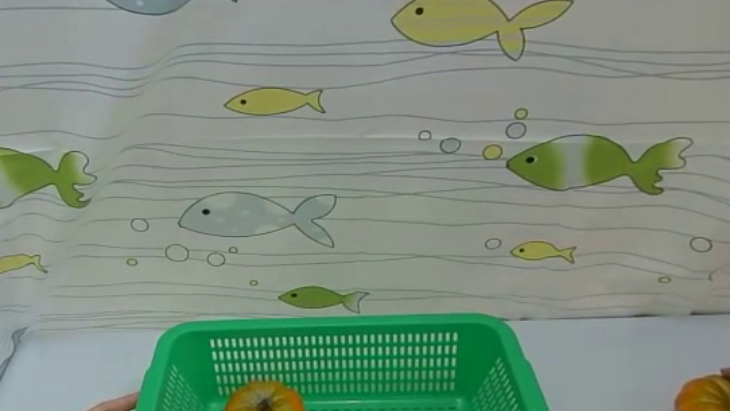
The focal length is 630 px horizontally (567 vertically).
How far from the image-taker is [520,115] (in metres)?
0.627

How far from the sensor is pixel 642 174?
0.687 meters

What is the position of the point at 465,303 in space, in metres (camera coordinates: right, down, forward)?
(0.115, 0.128, 0.760)

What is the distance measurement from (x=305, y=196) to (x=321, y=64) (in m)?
0.156

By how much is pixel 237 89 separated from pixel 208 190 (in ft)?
0.411

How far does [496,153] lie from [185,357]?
0.382 m

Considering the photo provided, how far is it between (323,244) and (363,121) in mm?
163

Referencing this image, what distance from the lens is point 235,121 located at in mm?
588

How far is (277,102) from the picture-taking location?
23.07 inches

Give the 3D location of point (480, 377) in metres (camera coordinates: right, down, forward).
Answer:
(0.114, 0.194, 0.654)

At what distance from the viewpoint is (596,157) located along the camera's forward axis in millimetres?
667

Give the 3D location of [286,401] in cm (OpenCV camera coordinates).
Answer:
(-7.7, 21.2, 60.4)

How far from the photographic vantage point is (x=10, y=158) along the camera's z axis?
1.865 ft

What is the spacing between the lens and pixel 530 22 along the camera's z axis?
57.5 centimetres

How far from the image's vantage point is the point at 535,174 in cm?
66.7

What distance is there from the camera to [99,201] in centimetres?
61.7
